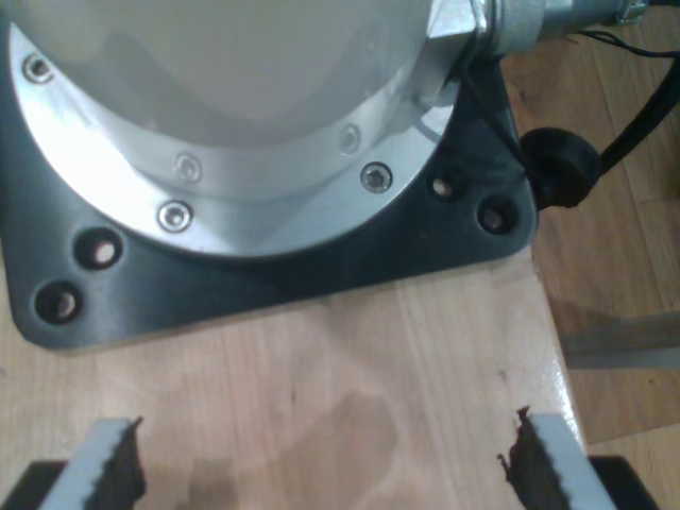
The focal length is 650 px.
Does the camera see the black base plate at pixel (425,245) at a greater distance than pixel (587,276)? nope
